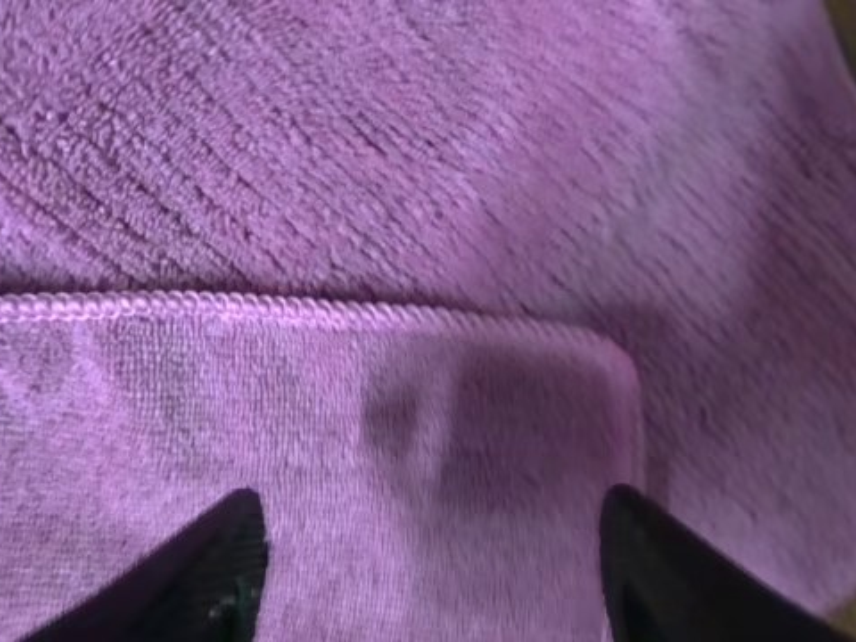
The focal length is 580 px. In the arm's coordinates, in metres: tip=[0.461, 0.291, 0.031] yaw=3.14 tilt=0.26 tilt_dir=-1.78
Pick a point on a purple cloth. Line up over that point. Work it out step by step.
Purple cloth: pixel (605, 166)
Spot straight below the gripper: (415, 442)
Offset right in the image ≈ 0.040 m
Offset up in the image ≈ 0.061 m
Image right, in the arm's axes = (cos(yaw), sin(yaw)) = (cos(3.14), sin(3.14)) = (-1.000, 0.002)
Image up, in the arm's axes = (-sin(yaw), cos(yaw)) = (-0.002, -1.000)
Move = offset right · image right + offset up · image up = 0.040 · (-1.000, 0.002) + 0.061 · (-0.002, -1.000) = (-0.040, -0.061) m
New position = tip + move = (0.461, 0.291) + (-0.040, -0.061) = (0.421, 0.230) m
Length of the move = √((-0.040)² + (-0.061)²) = 0.073 m
Lined up before moving (within 0.02 m)? 0.073 ≥ 0.02, so no
